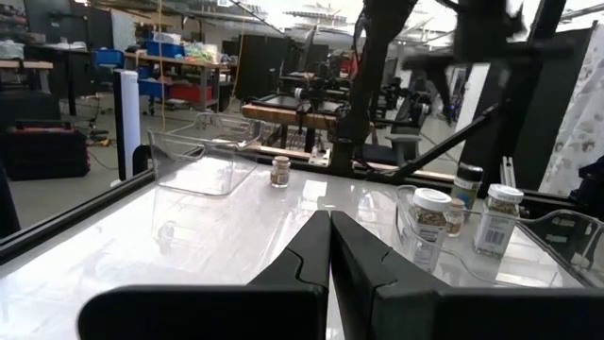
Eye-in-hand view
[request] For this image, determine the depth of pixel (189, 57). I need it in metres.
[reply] 3.850
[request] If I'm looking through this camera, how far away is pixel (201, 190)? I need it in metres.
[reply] 0.578
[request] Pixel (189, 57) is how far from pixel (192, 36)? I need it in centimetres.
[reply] 33.8
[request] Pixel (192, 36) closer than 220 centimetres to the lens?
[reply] No
